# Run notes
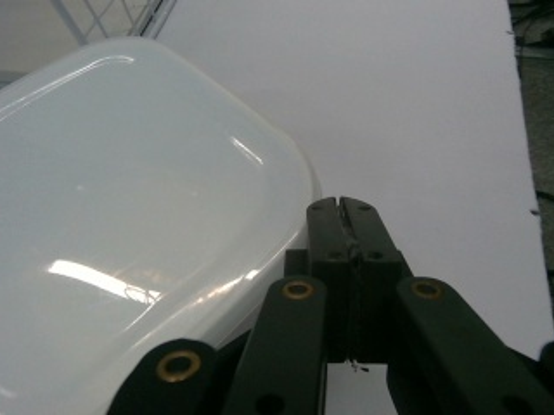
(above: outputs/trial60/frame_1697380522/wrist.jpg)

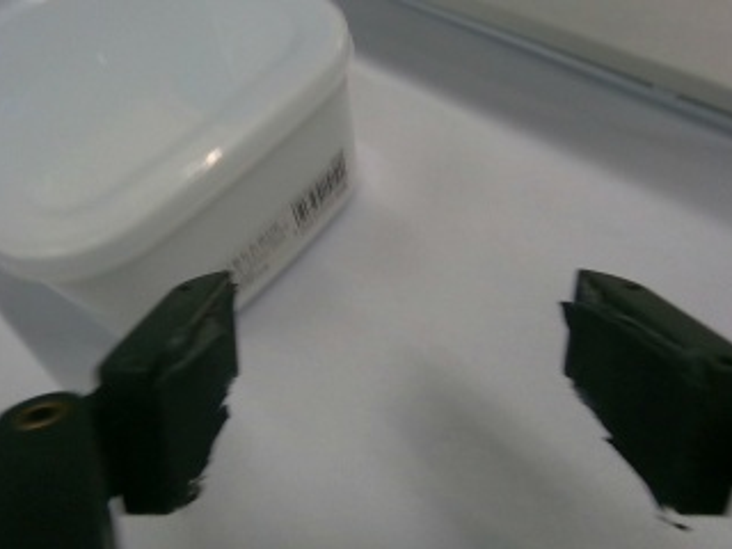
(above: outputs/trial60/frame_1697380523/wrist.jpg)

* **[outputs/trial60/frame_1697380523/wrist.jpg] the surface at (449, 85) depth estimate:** 22.2 centimetres
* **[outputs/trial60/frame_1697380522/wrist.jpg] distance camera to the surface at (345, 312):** 7.9 centimetres
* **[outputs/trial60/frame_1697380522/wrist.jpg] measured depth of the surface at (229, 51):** 25.1 centimetres
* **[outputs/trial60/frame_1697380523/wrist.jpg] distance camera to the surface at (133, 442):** 6.5 centimetres
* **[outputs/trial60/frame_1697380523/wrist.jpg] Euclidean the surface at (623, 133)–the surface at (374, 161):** 9.9 centimetres
